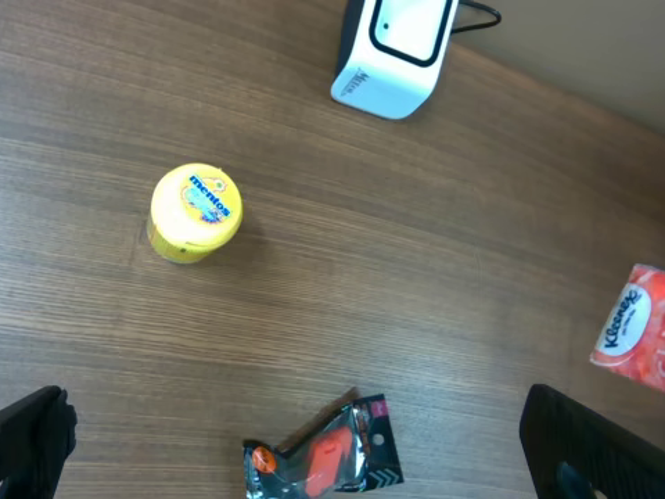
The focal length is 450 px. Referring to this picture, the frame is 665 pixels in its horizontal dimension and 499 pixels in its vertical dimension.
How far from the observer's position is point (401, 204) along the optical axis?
459 mm

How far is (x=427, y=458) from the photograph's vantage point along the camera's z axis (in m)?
0.43

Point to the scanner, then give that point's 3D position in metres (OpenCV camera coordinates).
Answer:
(398, 51), at (0.057, -0.174, 0.401)

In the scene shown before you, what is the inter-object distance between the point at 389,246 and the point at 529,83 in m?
0.30

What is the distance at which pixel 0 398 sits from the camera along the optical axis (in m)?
0.29

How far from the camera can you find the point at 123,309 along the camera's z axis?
33.3cm

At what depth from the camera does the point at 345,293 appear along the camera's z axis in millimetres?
418

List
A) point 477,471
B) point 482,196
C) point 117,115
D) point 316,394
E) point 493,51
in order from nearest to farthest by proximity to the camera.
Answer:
point 117,115 < point 316,394 < point 477,471 < point 482,196 < point 493,51

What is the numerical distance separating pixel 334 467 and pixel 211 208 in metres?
0.24

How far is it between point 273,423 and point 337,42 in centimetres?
36.9

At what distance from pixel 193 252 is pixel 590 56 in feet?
1.73

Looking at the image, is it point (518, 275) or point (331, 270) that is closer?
point (331, 270)

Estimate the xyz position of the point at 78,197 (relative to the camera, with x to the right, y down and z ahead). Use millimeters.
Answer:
(-196, -40, 331)

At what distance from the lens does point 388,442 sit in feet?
1.30

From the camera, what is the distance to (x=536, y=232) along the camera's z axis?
53.5 cm

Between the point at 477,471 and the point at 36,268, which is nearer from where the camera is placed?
the point at 36,268

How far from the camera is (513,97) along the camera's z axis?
21.74 inches

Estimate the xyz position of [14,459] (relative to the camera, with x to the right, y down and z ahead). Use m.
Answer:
(-0.055, 0.037, 0.073)
